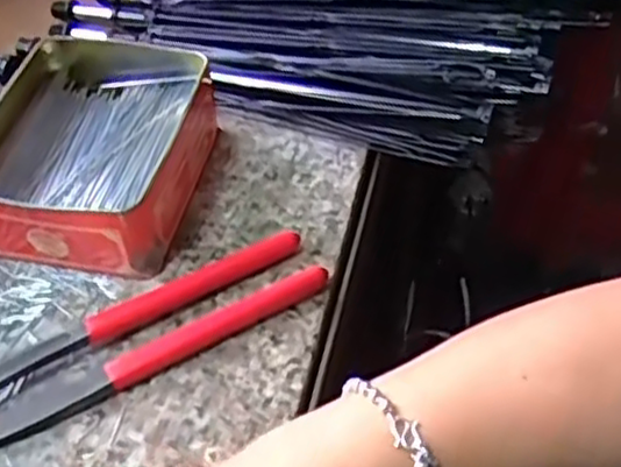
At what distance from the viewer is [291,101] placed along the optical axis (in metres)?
0.451

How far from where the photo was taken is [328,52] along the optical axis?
464 mm

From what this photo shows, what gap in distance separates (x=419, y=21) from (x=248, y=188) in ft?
0.480

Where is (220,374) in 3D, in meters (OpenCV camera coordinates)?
(-0.039, 0.061, 0.353)

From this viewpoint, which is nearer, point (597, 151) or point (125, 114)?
point (125, 114)

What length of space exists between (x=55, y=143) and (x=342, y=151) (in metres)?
0.152

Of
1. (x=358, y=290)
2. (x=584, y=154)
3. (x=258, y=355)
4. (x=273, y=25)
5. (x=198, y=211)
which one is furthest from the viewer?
(x=584, y=154)

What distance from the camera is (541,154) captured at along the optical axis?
143.8 centimetres

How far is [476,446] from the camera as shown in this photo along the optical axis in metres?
0.278

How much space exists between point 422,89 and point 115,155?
0.540 feet

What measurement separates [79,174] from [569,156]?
1215 millimetres

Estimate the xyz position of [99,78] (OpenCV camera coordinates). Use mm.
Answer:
(-118, -86, 448)

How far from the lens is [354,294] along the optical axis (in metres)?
1.047

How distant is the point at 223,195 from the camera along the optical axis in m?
0.422

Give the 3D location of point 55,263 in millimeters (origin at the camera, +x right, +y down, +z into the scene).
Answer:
(-122, 14, 387)

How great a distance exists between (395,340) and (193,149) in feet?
2.237

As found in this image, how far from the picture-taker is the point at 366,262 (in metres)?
1.052

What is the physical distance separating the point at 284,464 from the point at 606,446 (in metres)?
0.114

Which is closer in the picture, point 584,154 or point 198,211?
point 198,211

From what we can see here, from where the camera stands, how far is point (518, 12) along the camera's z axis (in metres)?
0.462

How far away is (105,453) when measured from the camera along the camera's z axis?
32.9 centimetres

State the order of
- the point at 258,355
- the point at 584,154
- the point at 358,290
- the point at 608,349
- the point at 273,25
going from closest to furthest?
the point at 608,349 → the point at 258,355 → the point at 273,25 → the point at 358,290 → the point at 584,154

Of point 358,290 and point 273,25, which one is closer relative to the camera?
point 273,25
